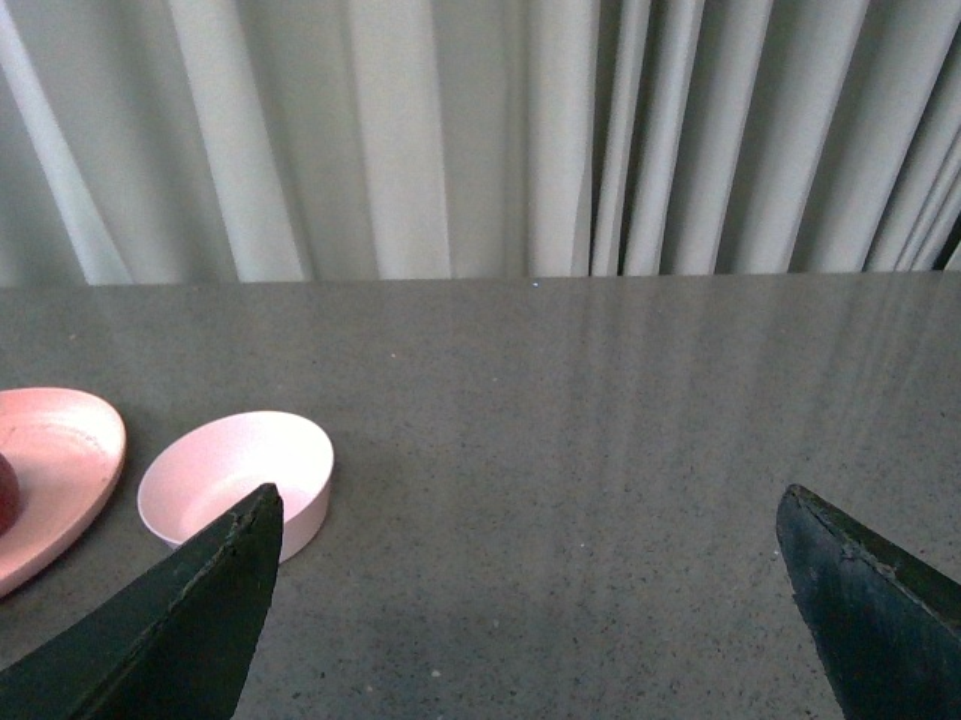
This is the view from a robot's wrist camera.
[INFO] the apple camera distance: 402 millimeters
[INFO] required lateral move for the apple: Left
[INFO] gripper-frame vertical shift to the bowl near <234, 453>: Down 205 millimeters
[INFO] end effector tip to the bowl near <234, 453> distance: 389 millimeters
